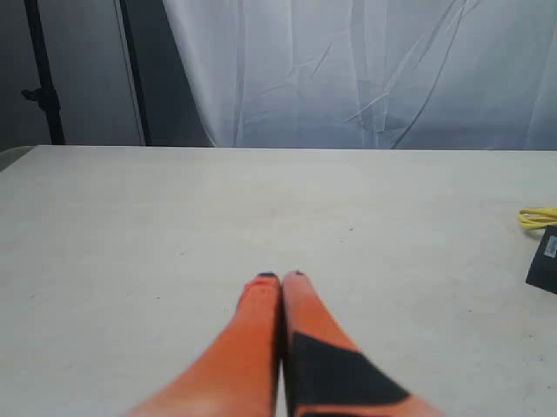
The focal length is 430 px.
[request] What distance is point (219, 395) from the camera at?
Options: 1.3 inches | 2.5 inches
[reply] 2.5 inches
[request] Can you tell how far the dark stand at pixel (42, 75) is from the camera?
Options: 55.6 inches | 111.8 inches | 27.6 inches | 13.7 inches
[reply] 27.6 inches
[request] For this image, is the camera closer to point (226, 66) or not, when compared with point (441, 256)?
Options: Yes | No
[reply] No
